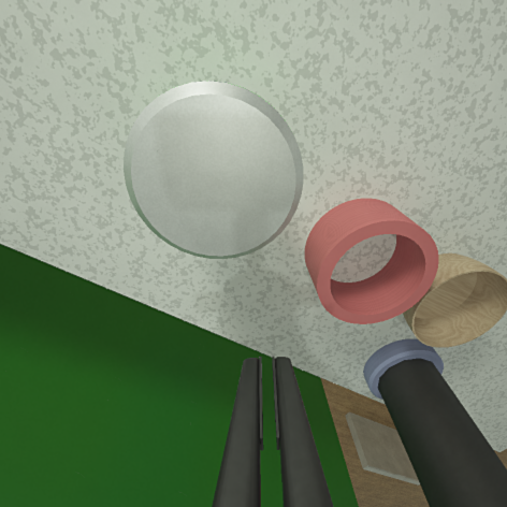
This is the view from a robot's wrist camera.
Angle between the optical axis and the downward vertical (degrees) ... 30
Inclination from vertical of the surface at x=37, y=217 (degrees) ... 90
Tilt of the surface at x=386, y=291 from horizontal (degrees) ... 90
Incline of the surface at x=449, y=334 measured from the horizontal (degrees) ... 85
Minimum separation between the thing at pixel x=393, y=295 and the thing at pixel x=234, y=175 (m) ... 0.063
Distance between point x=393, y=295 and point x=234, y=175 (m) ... 0.197
